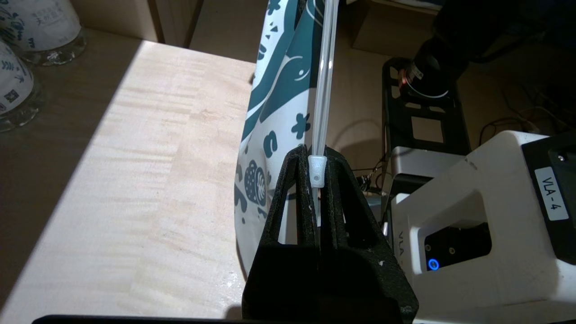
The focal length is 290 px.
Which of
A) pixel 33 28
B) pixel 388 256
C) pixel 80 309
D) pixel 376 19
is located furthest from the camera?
pixel 376 19

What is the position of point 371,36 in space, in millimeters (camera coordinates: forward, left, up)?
(1460, -419, 657)

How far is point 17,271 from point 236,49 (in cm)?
132.7

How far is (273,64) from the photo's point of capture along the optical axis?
7.07 inches

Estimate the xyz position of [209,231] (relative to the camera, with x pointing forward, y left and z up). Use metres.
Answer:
(0.253, 0.068, -0.056)

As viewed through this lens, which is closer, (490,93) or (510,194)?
(510,194)

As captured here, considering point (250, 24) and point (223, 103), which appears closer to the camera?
point (223, 103)

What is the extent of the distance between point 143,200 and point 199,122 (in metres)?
0.094

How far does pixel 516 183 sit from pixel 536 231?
0.133ft

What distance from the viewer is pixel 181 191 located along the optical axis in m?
0.264

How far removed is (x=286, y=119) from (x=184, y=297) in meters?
0.171

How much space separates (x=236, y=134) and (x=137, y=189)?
0.348ft

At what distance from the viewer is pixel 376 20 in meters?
1.367

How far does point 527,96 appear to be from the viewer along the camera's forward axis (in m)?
1.586

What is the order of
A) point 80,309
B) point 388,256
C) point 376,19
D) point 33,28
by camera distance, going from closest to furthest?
point 388,256
point 80,309
point 33,28
point 376,19

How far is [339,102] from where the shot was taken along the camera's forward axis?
1.376 metres

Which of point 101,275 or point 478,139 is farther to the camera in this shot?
point 478,139

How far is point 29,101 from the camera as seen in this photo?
255 mm

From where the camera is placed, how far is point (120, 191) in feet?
0.836

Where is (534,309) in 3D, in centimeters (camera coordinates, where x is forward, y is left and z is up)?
(22.4, -19.1, -11.1)

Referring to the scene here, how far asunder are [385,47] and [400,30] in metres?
0.116

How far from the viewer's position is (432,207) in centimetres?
35.5

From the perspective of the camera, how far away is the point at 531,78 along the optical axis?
1.666m
